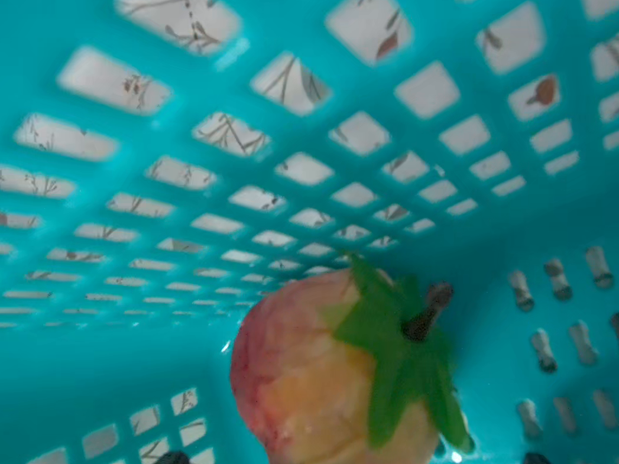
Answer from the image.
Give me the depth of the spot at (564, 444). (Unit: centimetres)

9.0

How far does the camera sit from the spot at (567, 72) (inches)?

2.0

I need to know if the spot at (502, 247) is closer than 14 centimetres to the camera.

yes

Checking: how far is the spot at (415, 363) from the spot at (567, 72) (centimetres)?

5.6

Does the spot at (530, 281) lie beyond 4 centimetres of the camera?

yes

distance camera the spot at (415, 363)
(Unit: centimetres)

8.0

